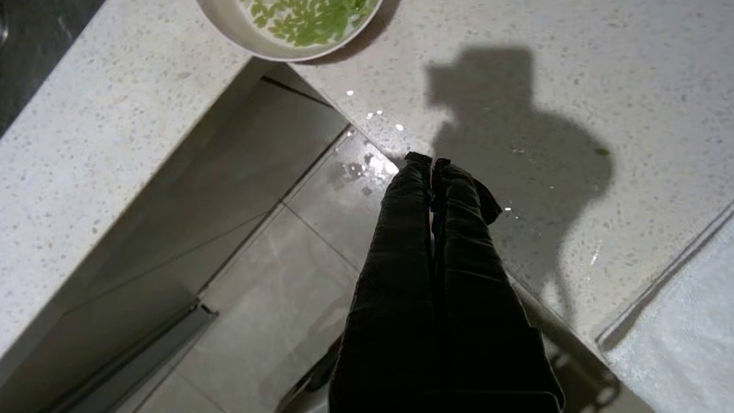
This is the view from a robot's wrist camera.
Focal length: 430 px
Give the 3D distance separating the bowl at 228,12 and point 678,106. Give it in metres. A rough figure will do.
In the real scene, the bowl at 228,12 and point 678,106 are separated by 0.30 m, point to point.
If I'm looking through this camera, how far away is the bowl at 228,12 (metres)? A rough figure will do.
Along the camera's viewing axis, the bowl at 228,12 is 0.27 m out.
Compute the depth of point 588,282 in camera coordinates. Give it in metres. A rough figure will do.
Along the camera's viewing axis, point 588,282 is 0.29 m out.
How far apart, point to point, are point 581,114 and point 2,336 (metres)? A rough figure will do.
Taking depth into account, point 581,114 and point 2,336 are 0.46 m apart.
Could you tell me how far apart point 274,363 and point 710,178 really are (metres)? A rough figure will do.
The actual distance between point 274,363 and point 710,178 is close to 1.17 m.
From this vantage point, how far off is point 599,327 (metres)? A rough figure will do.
From the look of it, point 599,327 is 0.29 m from the camera.
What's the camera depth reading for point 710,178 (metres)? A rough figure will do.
In this image, the depth of point 710,178 is roughly 0.28 m.
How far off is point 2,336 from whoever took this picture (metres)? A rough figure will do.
Looking through the camera, point 2,336 is about 0.34 m away.
